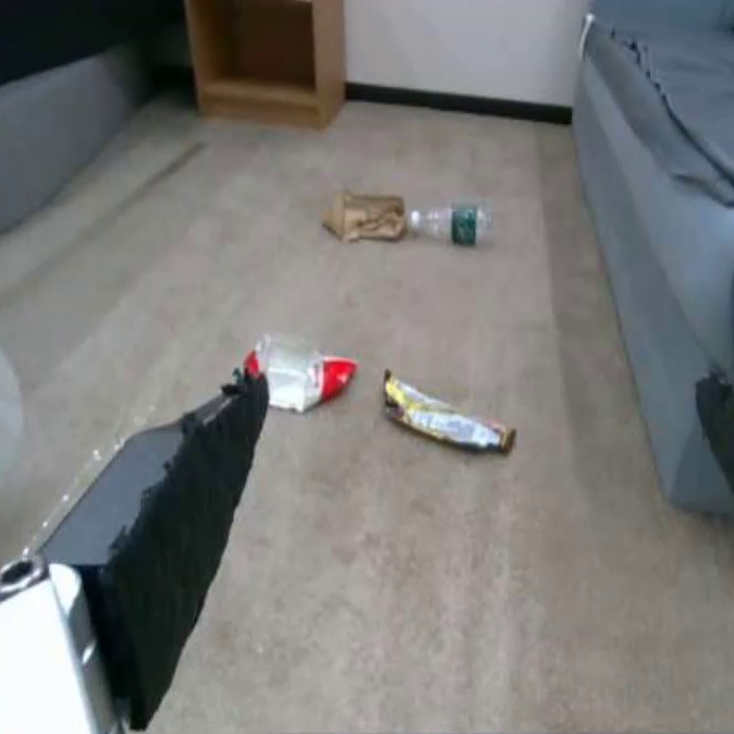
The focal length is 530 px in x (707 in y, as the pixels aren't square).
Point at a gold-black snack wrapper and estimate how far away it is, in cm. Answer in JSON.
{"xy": [449, 415], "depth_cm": 75.8}
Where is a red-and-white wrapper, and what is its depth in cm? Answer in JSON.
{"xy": [301, 374], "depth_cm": 77.2}
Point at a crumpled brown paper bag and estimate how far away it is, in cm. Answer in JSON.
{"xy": [366, 216], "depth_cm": 115.8}
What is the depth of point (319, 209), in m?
1.25
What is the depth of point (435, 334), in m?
0.93
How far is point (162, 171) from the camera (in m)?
1.35
